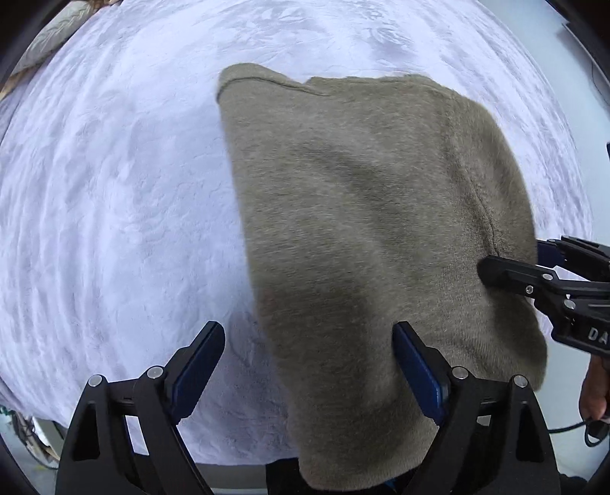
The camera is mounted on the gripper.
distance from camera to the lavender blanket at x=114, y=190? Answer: 16.3cm.
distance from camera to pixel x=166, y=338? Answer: 15.6cm.
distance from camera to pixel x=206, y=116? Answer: 17.6cm.
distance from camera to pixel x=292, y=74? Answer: 18.5cm.
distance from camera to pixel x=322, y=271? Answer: 11.5cm.
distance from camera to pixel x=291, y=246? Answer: 11.8cm.
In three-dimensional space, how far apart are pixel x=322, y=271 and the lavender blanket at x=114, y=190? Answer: 21.4cm.
